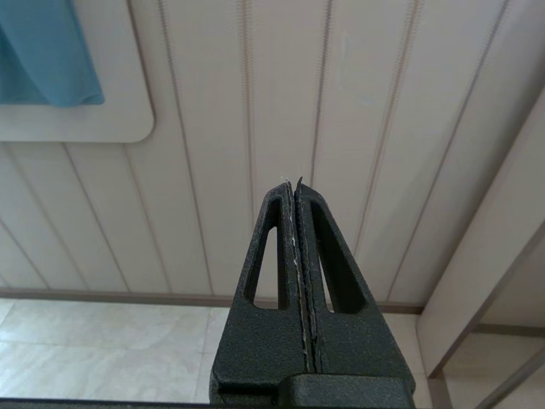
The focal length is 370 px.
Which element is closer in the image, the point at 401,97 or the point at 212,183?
the point at 401,97

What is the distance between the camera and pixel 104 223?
863 millimetres

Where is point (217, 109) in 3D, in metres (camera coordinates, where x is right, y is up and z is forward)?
(-0.099, 0.168, 0.655)

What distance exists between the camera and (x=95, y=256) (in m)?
0.95

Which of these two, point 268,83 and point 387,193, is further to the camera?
point 387,193

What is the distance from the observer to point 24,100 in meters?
0.61

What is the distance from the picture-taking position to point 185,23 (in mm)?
558

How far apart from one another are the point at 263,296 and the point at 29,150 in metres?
0.67

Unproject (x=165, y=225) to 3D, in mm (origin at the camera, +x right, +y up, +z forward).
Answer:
(-255, -51, 864)

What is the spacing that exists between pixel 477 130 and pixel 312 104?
298 millimetres

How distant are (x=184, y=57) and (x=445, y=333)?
793mm

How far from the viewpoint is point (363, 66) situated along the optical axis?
0.60m

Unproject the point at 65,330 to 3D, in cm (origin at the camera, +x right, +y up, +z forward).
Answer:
(-59.6, -36.1, 102.2)

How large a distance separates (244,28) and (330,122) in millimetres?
218

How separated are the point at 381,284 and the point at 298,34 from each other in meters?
0.68

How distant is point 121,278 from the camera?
1.01 meters

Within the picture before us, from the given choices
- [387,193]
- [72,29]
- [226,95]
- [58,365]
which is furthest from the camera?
[58,365]

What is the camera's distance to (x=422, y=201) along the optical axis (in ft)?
2.56

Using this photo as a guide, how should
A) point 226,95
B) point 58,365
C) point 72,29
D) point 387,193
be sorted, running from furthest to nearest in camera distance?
1. point 58,365
2. point 387,193
3. point 226,95
4. point 72,29

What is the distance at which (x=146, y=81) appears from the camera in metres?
0.62

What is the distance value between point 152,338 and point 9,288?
1.581ft

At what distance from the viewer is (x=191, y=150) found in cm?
71.5
